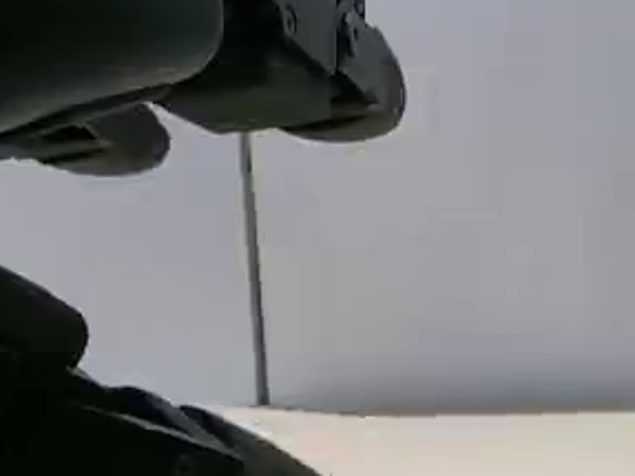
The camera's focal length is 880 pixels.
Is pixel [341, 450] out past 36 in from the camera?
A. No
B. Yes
A
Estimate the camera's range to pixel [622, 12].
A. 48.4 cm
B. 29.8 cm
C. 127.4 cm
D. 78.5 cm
A
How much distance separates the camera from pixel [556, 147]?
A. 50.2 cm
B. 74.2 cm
A
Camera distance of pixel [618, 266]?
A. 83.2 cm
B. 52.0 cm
B
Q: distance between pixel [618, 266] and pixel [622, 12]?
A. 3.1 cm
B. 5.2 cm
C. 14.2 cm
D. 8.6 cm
C
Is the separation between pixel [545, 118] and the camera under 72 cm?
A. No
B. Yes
B
